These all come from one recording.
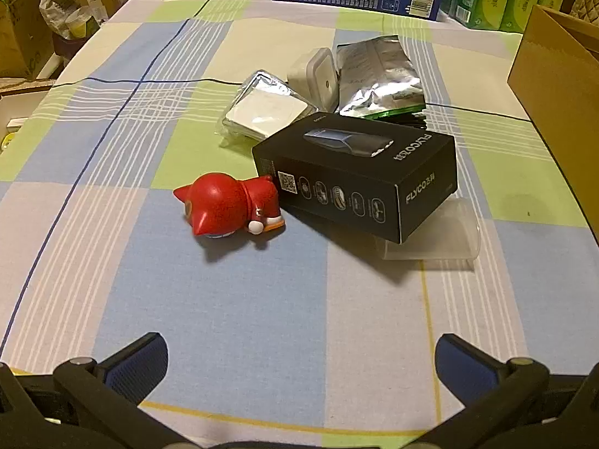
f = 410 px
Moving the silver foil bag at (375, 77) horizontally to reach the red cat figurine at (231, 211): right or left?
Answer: Left
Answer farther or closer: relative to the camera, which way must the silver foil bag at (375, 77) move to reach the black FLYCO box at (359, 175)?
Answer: Closer
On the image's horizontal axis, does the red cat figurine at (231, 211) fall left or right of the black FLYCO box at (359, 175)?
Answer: Left
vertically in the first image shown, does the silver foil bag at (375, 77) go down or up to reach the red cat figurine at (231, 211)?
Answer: Down
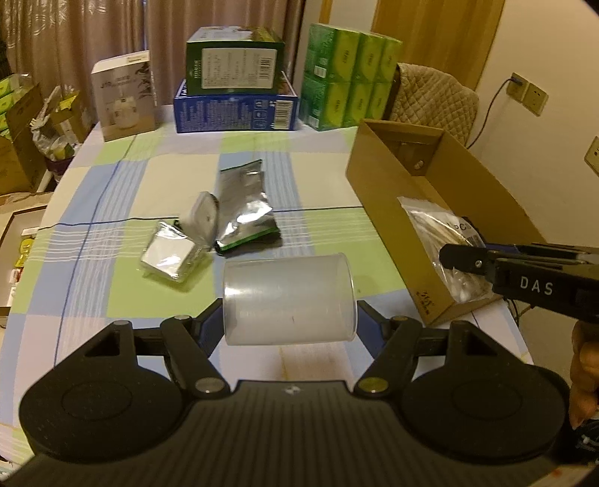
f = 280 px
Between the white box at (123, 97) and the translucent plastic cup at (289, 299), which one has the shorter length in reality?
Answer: The translucent plastic cup
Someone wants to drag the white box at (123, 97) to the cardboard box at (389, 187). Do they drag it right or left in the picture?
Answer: Right
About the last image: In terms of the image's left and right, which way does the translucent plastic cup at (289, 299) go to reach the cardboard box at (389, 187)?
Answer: Right
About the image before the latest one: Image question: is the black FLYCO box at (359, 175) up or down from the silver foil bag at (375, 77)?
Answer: Down
